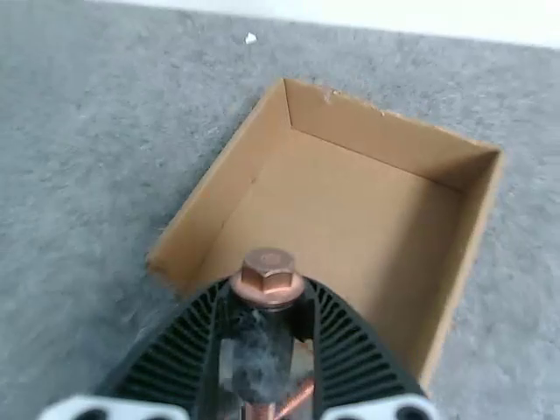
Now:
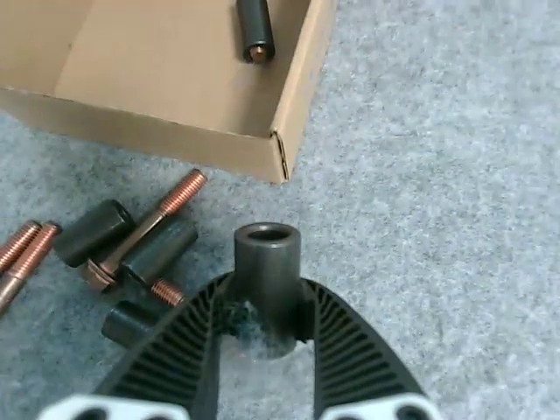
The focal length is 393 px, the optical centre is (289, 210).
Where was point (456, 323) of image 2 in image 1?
out of view
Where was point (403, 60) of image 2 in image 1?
[518, 309]
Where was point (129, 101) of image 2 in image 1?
hidden
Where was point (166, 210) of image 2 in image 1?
[281, 412]
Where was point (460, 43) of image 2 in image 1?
out of view
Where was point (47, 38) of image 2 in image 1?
[212, 223]
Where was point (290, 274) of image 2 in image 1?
moved
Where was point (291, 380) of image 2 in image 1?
out of view
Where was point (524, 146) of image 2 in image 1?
out of view
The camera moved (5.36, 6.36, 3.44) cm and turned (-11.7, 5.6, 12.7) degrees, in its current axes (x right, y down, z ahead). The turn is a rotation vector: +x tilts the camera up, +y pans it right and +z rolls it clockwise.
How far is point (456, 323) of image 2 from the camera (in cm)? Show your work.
In image 1: out of view, so can't triangulate
Estimated depth ≈ 18.1 cm
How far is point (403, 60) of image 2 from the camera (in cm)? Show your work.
In image 1: (518, 309)
Lens distortion: small
Corrected for the turn = (518, 309) rotated by (11.7, -5.6, -12.7) degrees = (472, 180)
Disparity in y = 180 - 60 = 120 px
Pixels from centre = 180 - 210 = -30 px
Depth = (focal length · move down - pixels from centre · move ahead) / disparity = (393 · 6.36 - (-30) · 3.44) / 120 = (2499.48 - (-103.2)) / 120 = 2602.68 / 120 = 21.7 cm
